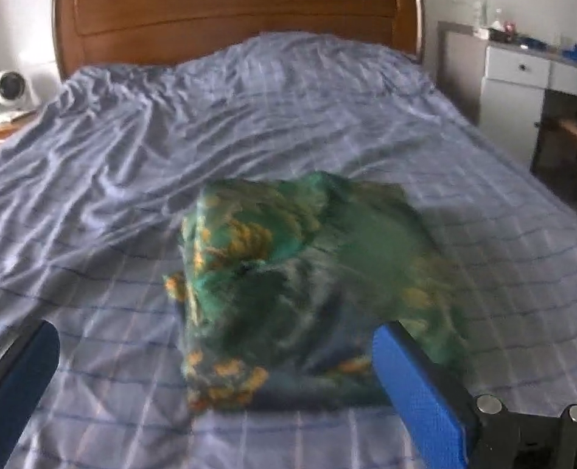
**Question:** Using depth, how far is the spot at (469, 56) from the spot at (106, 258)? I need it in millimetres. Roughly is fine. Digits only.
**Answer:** 1761

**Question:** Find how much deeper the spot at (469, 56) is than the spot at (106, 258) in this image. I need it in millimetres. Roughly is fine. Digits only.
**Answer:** 1091

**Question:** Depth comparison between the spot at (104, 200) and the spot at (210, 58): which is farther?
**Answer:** spot at (210, 58)

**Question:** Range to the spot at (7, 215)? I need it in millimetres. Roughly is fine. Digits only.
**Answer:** 517

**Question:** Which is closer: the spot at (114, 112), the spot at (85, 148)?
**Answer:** spot at (85, 148)

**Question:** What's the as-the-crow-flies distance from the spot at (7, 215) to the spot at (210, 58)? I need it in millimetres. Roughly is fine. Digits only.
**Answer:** 1088

